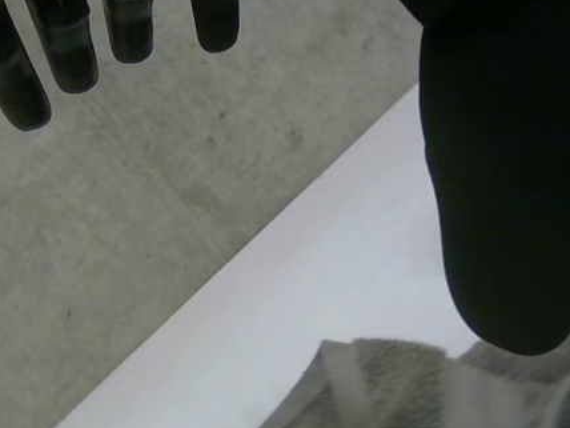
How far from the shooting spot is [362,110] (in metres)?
0.881

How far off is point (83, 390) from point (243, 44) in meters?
0.539

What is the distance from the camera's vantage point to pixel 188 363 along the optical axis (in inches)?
22.38

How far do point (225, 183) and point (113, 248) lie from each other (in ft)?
0.616

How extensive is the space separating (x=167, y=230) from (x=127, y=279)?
8.8 cm

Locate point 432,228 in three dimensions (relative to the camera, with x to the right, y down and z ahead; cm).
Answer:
(13.2, 1.4, 48.8)

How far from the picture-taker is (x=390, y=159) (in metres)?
0.703

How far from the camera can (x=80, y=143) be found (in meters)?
0.672

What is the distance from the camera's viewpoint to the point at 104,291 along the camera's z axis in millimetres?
684

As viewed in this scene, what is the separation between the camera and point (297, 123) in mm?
824

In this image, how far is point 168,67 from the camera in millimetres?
729

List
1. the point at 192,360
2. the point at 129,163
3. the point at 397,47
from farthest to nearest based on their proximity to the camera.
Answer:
1. the point at 397,47
2. the point at 129,163
3. the point at 192,360

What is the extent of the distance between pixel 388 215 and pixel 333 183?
211mm

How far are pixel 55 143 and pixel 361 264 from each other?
42.4cm

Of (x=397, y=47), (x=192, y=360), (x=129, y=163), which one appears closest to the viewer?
(x=192, y=360)

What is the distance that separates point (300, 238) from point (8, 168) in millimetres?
378

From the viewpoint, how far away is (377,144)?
0.786m

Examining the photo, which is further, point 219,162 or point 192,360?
point 219,162

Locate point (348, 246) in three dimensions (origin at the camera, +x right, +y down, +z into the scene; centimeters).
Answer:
(6.5, 3.4, 55.7)

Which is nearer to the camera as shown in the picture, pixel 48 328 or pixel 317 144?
pixel 48 328

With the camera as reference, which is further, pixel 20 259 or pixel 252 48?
pixel 252 48

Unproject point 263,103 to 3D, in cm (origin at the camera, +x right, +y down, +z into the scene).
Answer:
(-3.4, -16.5, 79.7)

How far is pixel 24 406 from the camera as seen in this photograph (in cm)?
63.3
